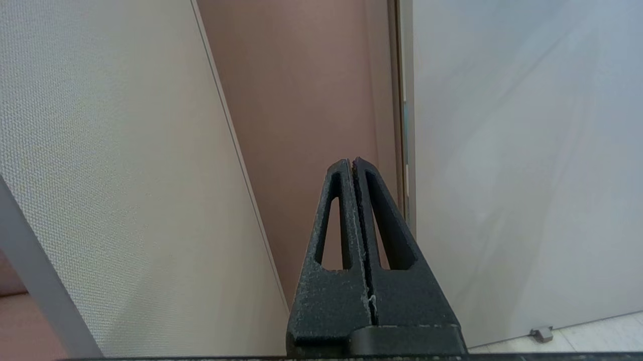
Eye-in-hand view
Is pixel (603, 130) in excess of 100 centimeters from the lens? Yes or no?
No.
Find which of pixel (113, 128) and pixel (426, 88) lies farther from the camera.
Pixel (426, 88).
Report the point-to-point distance between pixel (333, 15) and pixel (113, 128).
39.3 centimeters.
I'd like to know the distance between pixel (535, 42) and pixel (426, 88).
16.9 centimeters.
Which of pixel (535, 42) and pixel (529, 220) is the camera farther from?
Pixel (529, 220).
Checking: how far is pixel (529, 220) from pixel (603, 130)?
20.1 centimeters.
